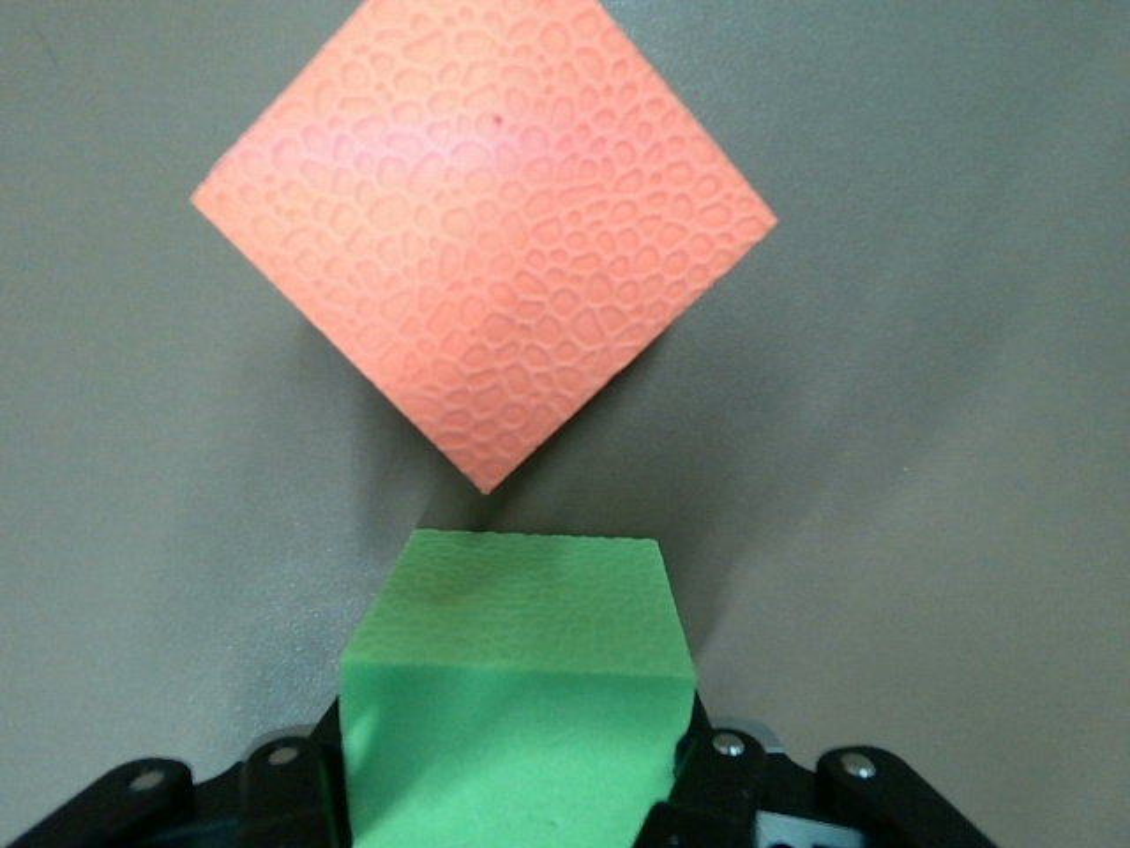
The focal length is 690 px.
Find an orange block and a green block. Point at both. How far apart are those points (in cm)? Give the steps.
Orange block: at (481, 193), depth ≈ 9.2 cm
Green block: at (519, 672), depth ≈ 11.0 cm
Offset across the image ≈ 7.1 cm
Depth offset = 11.0 - 9.2 = 1.8 cm
Distance = sqrt(offset across the image^2 + depth offset^2) = sqrt(7.1^2 + 1.8^2) = 7.3 cm
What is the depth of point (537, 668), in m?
0.111
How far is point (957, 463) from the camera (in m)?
0.169
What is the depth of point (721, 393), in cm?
16.3
